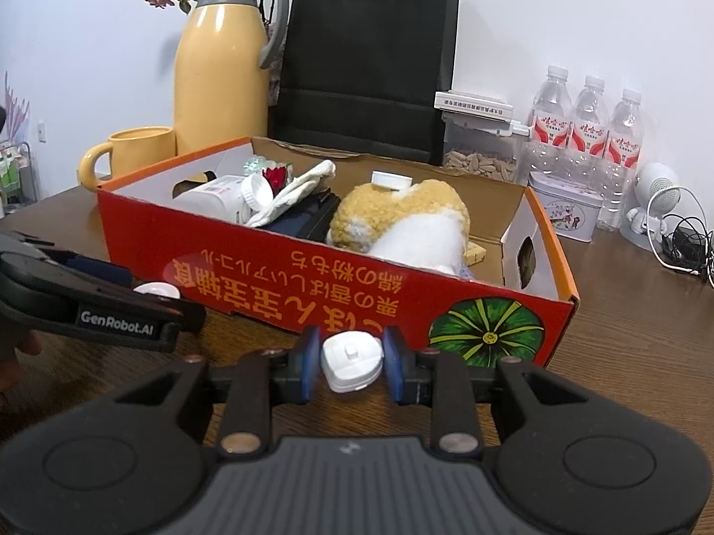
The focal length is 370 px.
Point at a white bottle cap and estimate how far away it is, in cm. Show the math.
Pixel: (351, 358)
Endpoints: (347, 331), (358, 390)
Apparent size = √((358 − 347)² + (390 − 331)²) = 60 px
Real size ≈ 2.2 cm
Distance = focal length × real size ÷ apparent size = 370 × 2.2 ÷ 60 = 13.6 cm
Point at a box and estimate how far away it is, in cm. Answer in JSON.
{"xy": [285, 282], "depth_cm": 20.3}
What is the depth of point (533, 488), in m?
0.041
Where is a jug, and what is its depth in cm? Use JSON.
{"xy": [224, 55], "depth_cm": 41.4}
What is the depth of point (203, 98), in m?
0.433
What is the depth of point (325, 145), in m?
0.557
